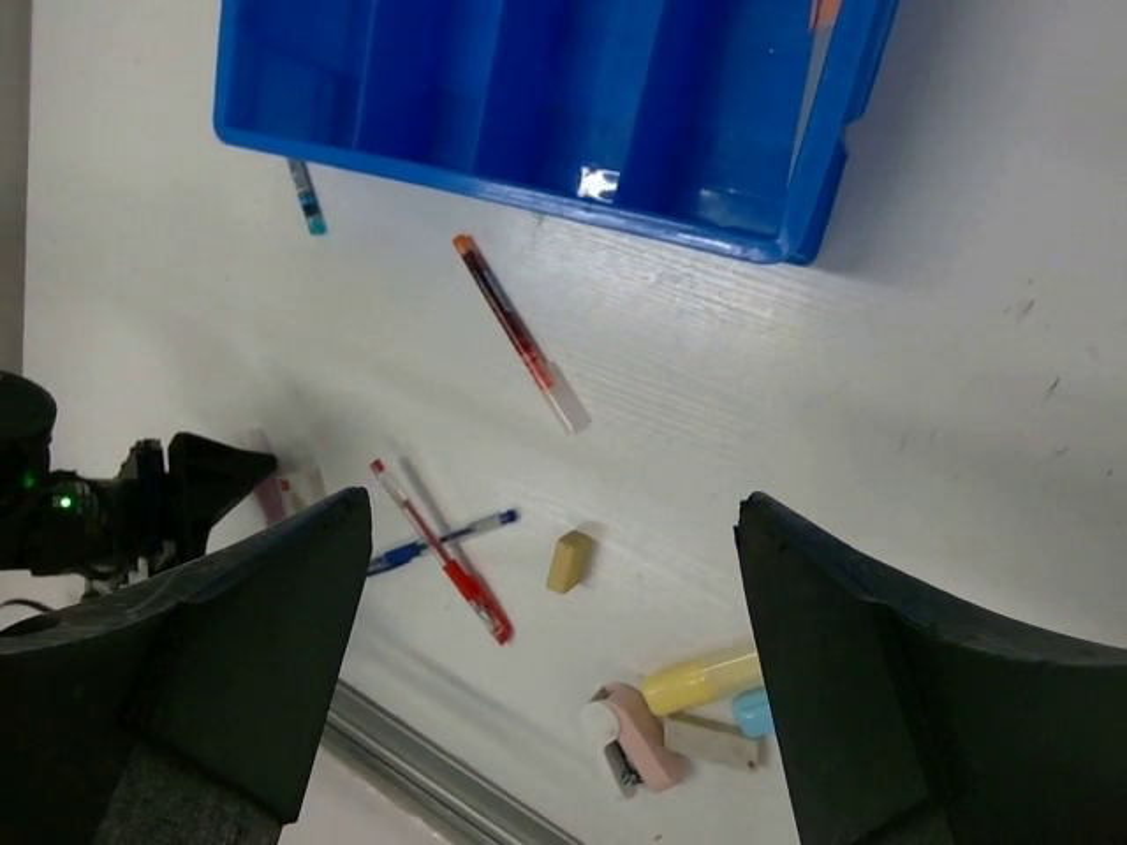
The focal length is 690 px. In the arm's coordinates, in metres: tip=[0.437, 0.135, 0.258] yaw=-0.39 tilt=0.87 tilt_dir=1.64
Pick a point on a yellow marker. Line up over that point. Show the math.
Yellow marker: at (722, 673)
Going straight down, the gripper lands at: (780, 407)
Offset right in the picture ≈ -0.024 m
Offset up in the picture ≈ -0.148 m
Picture right, in the arm's axes = (cos(yaw), sin(yaw)) = (cos(-0.39), sin(-0.39)) = (0.925, -0.380)
Picture up, in the arm's axes = (-sin(yaw), cos(yaw)) = (0.380, 0.925)
Move = offset right · picture right + offset up · picture up = -0.024 · (0.925, -0.380) + (-0.148) · (0.380, 0.925) = (-0.078, -0.128) m
Goal = tip + move = (0.437, 0.135) + (-0.078, -0.128) = (0.359, 0.007) m
Length of the move = √((-0.078)² + (-0.128)²) = 0.150 m
Already lined up (within 0.02 m)? 0.150 ≥ 0.02, so no
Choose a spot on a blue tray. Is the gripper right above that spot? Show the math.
Blue tray: at (682, 122)
Going straight down, the gripper lands at: (780, 407)
Offset right in the picture ≈ -0.049 m
Offset up in the picture ≈ 0.143 m
Picture right, in the arm's axes = (cos(yaw), sin(yaw)) = (cos(-0.39), sin(-0.39)) = (0.925, -0.380)
Picture up, in the arm's axes = (-sin(yaw), cos(yaw)) = (0.380, 0.925)
Move = offset right · picture right + offset up · picture up = -0.049 · (0.925, -0.380) + 0.143 · (0.380, 0.925) = (0.009, 0.151) m
Goal = tip + move = (0.437, 0.135) + (0.009, 0.151) = (0.446, 0.286) m
Length of the move = √(0.009² + 0.151²) = 0.151 m
Lined up (within 0.02 m)? 0.151 ≥ 0.02, so no
